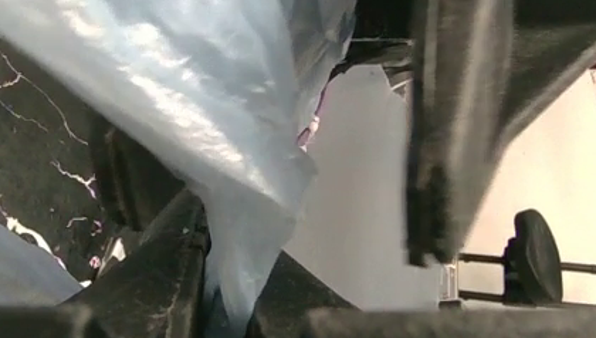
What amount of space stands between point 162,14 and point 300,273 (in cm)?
4.3

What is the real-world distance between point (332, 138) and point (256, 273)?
1.680ft

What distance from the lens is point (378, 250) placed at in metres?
0.65

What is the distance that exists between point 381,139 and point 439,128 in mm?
669

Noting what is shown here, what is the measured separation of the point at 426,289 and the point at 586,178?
224.4 centimetres

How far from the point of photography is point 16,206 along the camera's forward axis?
0.873ft

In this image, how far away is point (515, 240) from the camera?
206.8 cm

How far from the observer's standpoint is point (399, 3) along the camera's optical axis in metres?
0.14

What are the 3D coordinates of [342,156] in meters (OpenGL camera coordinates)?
(0.042, 0.013, -0.617)

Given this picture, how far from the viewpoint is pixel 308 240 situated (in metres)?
0.52

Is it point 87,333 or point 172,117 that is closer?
point 87,333

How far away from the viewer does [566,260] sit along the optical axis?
2553mm

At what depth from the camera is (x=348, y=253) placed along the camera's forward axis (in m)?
0.58

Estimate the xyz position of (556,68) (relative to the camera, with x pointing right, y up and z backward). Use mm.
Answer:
(42, 17, -105)

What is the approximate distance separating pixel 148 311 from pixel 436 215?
0.121ft

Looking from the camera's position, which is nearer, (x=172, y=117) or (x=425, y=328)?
(x=425, y=328)

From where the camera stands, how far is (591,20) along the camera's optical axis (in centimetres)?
11.7

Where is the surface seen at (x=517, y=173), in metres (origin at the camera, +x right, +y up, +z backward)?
(0.968, -0.017, -2.879)

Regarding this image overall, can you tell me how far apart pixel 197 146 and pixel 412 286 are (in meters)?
0.67

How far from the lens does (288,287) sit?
88 millimetres
